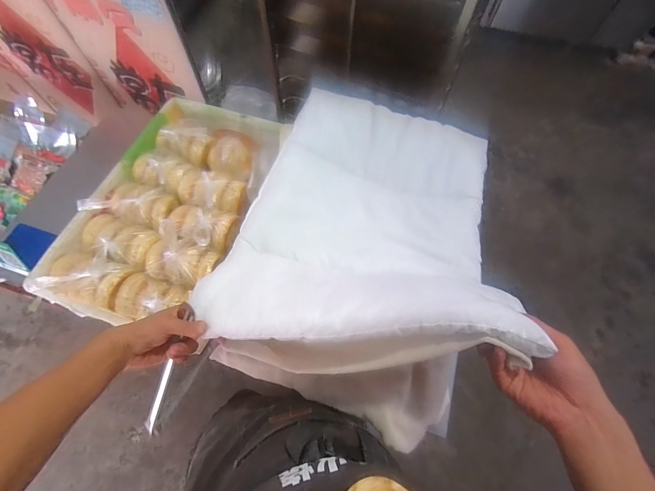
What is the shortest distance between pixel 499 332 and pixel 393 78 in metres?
0.886

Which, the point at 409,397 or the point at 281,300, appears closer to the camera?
the point at 281,300

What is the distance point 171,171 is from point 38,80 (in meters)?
1.271

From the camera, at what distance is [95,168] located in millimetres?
1435

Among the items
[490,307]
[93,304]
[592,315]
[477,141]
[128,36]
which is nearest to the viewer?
[490,307]

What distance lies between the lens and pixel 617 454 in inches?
11.64

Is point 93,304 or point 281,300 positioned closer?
point 281,300

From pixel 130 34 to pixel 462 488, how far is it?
2.051m

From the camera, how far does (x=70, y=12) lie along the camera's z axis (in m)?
0.959

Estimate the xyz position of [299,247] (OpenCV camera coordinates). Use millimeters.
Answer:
(-58, 3, 627)

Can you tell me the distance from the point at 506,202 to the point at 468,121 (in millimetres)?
631

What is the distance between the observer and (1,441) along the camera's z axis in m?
0.283

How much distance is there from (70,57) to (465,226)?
1520mm

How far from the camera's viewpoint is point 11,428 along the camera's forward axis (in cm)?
29.3

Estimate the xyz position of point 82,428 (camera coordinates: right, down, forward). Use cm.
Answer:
(-105.9, 79.1, 133.3)

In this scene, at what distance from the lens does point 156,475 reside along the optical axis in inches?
50.15

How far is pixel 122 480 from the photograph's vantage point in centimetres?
126.9

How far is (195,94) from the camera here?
104.0 centimetres

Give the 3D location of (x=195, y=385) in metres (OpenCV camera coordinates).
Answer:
(-0.591, 0.626, 1.380)

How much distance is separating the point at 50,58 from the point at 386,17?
51.75 inches

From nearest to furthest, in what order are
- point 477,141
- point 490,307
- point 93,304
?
point 490,307
point 93,304
point 477,141

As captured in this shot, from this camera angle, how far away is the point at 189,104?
879mm

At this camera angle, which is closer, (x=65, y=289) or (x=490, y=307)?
(x=490, y=307)
